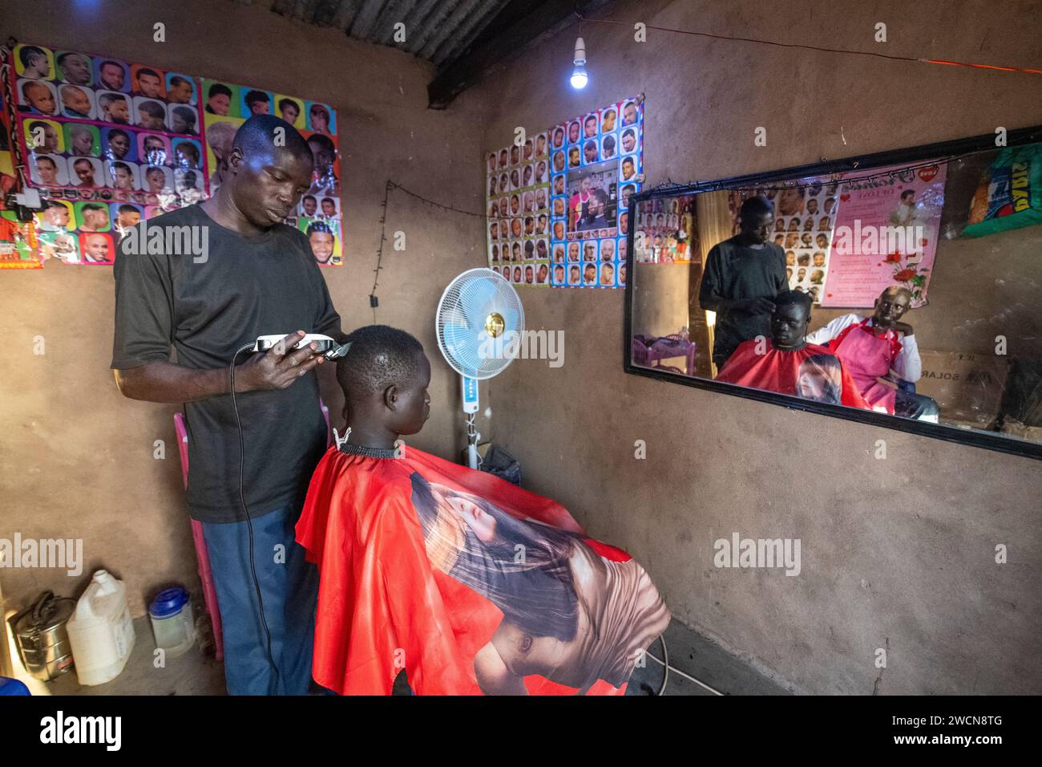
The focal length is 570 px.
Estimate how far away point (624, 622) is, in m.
1.31
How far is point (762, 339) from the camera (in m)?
1.53
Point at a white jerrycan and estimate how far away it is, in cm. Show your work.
Pixel: (101, 631)
Endpoints: (96, 683), (107, 571)
Size in the image = √((107 - 96)² + (683 - 571)²) = 113 px
True size ≈ 33.2 cm
Distance from the camera = focal length × true size / size in the image = 570 × 33.2 / 113 = 167.5 cm
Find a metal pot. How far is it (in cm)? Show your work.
Pixel: (45, 635)
Endpoints: (42, 679), (48, 592)
Size in the image = √((48 - 42)² + (679 - 592)²) = 87 px
True size ≈ 25.7 cm
Distance from the camera = focal length × true size / size in the image = 570 × 25.7 / 87 = 168.4 cm
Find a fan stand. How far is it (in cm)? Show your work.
Pixel: (470, 419)
Endpoints: (466, 375), (473, 468)
Size in the image = √((473 - 466)² + (468 - 375)²) = 93 px
True size ≈ 32.9 cm
Distance from the camera = focal length × true size / size in the image = 570 × 32.9 / 93 = 201.6 cm
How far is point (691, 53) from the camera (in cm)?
163.0
